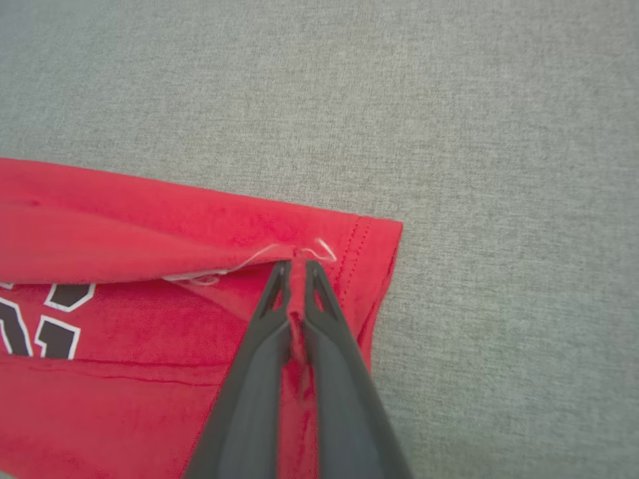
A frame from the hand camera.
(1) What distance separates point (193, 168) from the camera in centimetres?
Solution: 17.0
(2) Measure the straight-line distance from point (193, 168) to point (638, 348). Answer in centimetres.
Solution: 20.4
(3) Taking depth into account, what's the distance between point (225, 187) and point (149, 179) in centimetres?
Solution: 4.1
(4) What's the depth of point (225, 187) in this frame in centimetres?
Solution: 16.4
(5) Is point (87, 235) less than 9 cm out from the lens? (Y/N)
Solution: N
